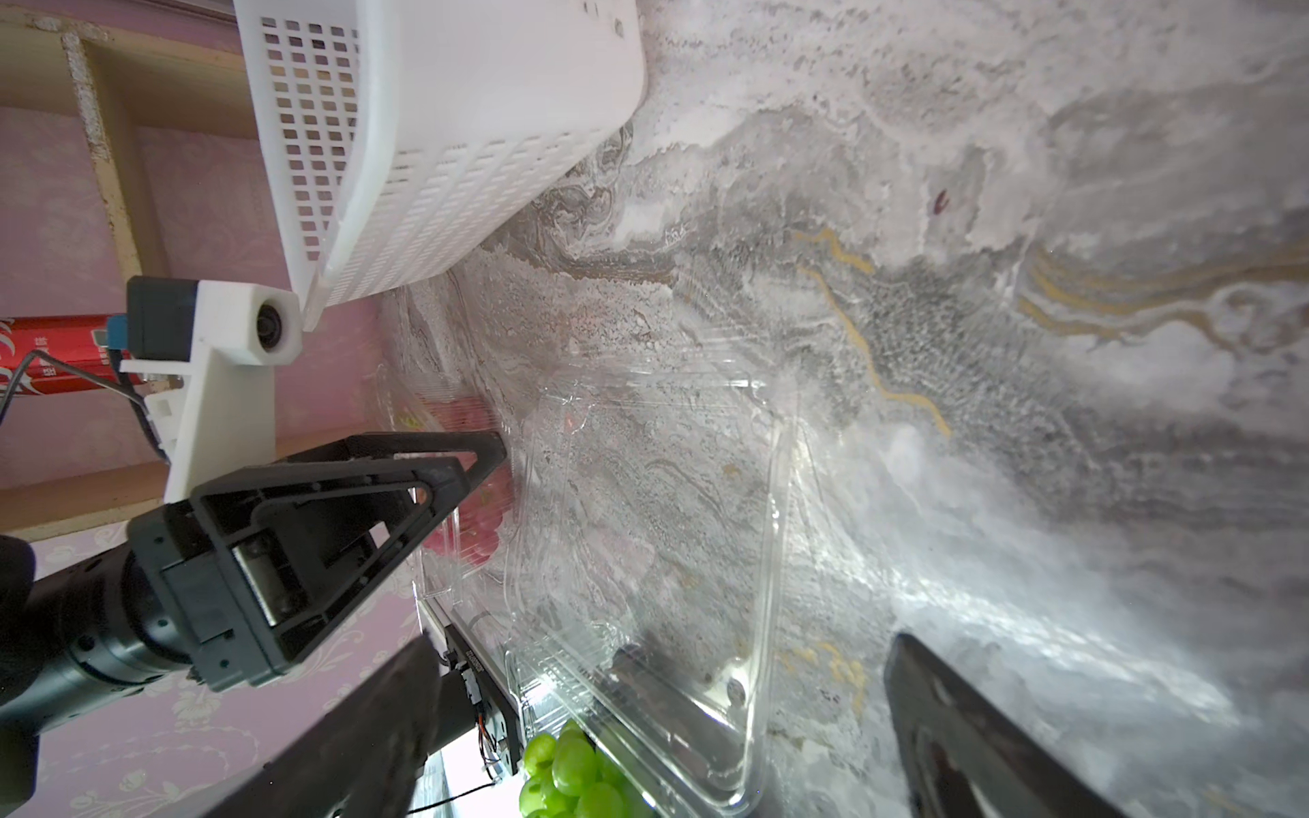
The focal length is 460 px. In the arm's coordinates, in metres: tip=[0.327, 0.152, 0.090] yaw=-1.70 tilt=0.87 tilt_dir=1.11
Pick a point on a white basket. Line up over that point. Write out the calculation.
White basket: pixel (429, 109)
Spot straight below the gripper: (847, 534)
Error right in the picture: about -0.086 m
Error up in the picture: about 0.116 m
Picture right, in the arm's axes = (cos(yaw), sin(yaw)) = (cos(-1.70), sin(-1.70)) = (-0.129, -0.992)
Picture up, in the arm's axes = (-sin(yaw), cos(yaw)) = (0.992, -0.129)
Move = error right * picture right + error up * picture up = -0.086 * (-0.129, -0.992) + 0.116 * (0.992, -0.129) = (0.126, 0.070) m
Goal = tip + move = (0.327, 0.152) + (0.126, 0.070) = (0.453, 0.222) m
Length of the move = sqrt(0.126^2 + 0.070^2) = 0.144 m
Lined up to begin with (within 0.02 m)? 0.144 >= 0.02, so no
